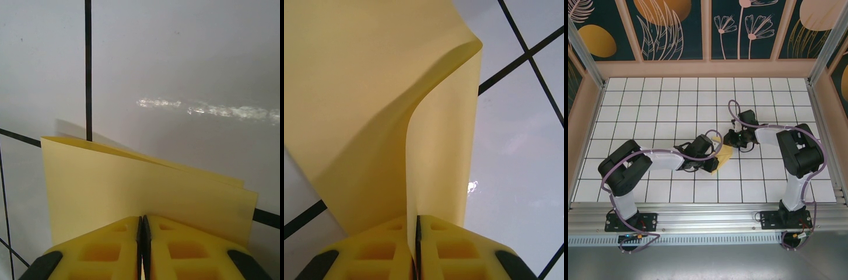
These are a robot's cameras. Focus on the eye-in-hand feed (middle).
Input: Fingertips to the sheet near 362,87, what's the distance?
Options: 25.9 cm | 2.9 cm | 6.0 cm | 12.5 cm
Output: 6.0 cm
